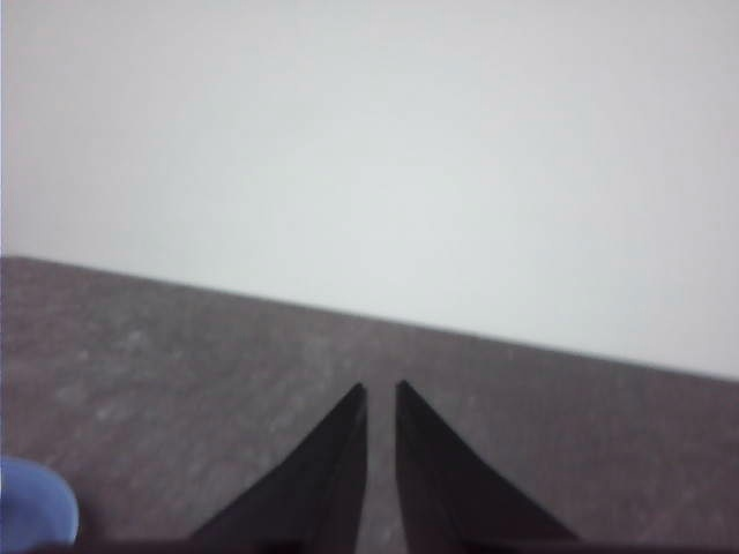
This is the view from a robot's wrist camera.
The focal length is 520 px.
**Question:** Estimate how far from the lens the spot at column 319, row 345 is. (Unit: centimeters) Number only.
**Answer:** 68.1

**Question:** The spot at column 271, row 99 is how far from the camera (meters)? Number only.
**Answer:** 0.708

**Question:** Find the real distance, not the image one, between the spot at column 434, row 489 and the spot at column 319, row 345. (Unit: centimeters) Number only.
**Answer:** 61.2

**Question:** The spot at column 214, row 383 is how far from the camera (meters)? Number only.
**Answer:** 0.563

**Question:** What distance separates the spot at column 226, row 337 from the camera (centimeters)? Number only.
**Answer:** 67.7

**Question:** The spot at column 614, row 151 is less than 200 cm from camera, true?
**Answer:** yep

